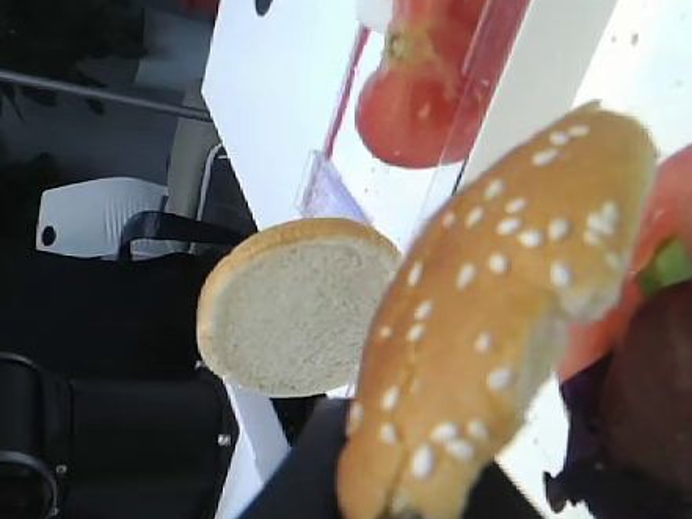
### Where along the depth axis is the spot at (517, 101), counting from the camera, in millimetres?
238 millimetres

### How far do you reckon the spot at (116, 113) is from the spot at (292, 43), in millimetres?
2852 millimetres

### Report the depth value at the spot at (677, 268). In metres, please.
0.165 metres

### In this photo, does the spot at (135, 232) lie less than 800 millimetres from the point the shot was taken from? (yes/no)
No

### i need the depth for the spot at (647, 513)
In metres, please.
0.153 metres

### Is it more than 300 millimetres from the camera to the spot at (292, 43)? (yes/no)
Yes

